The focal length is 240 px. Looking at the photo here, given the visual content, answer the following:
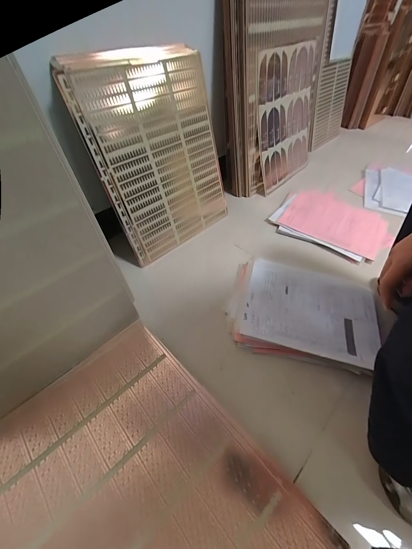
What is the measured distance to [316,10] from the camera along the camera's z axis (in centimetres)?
81.9

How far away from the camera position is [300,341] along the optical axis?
51.1cm

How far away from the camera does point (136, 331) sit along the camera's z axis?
0.532 m

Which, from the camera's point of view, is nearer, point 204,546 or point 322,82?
point 204,546

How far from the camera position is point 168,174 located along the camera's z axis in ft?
2.061

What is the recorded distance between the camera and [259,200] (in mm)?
924

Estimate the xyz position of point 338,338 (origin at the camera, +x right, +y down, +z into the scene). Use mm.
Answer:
(290, 140, 528)

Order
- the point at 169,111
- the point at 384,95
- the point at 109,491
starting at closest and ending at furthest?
the point at 109,491 < the point at 169,111 < the point at 384,95

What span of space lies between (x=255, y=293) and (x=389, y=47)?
172.2 centimetres

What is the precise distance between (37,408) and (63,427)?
2.49 inches

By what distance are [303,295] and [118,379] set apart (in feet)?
1.489

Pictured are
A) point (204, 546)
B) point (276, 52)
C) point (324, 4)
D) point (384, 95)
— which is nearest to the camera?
point (204, 546)

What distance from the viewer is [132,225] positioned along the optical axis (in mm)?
606

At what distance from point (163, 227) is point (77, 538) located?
602 millimetres

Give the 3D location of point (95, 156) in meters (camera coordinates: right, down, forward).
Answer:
(-0.231, -0.247, 0.502)

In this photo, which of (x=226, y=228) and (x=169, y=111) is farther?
(x=226, y=228)

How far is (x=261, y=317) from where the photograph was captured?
1.803ft

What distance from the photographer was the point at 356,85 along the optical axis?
153.3 centimetres

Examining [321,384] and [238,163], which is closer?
[321,384]

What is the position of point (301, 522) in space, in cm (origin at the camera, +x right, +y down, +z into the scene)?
(13.0, 34.0, 33.0)

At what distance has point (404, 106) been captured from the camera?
171.5cm

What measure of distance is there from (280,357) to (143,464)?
31.8 cm

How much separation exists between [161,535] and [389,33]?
6.956ft
